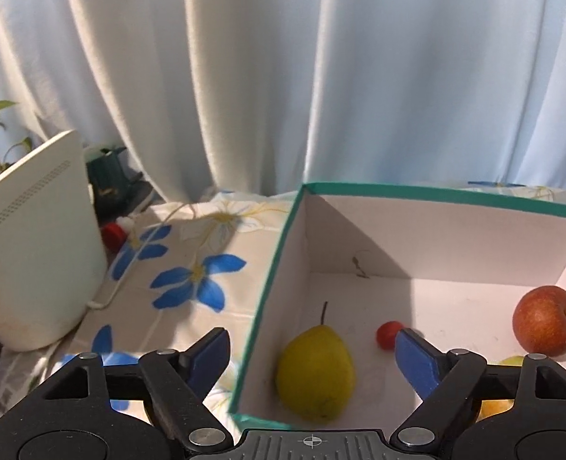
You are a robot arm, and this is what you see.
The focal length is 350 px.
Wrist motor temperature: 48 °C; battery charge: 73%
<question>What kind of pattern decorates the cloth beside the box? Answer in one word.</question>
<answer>Floral</answer>
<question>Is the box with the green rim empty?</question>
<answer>No, there is fruit inside it.</answer>
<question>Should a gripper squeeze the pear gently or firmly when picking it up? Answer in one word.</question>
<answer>Gently</answer>
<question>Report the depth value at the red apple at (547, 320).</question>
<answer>22.0 cm</answer>
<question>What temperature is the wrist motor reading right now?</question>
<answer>The wrist motor temperature is 48 °C.</answer>
